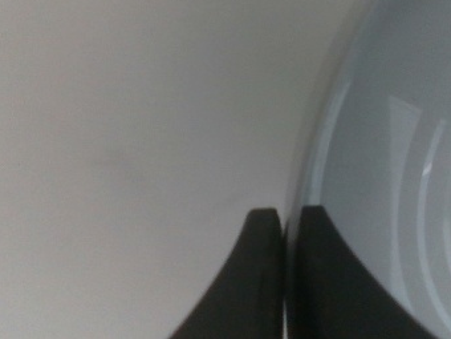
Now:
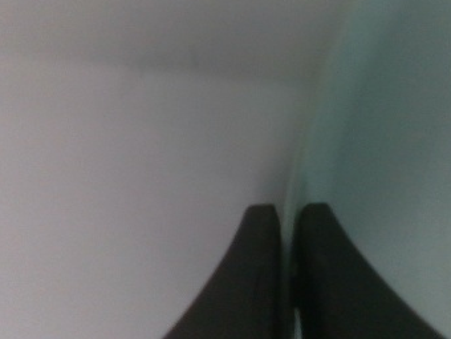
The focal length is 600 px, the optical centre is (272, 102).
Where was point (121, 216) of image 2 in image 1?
out of view
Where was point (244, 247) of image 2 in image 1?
on the gripper
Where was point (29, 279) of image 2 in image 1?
out of view
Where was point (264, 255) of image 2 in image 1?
on the gripper
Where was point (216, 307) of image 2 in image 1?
on the gripper
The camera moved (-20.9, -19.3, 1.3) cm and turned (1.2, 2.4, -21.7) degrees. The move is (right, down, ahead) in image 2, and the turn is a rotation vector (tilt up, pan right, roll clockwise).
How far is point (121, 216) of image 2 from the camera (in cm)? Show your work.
In image 1: out of view, so can't triangulate
Depth by eye ≈ 12.7 cm
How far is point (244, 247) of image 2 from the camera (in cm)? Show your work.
In image 1: it moves with the camera, so can't triangulate
Depth by eye ≈ 9.9 cm
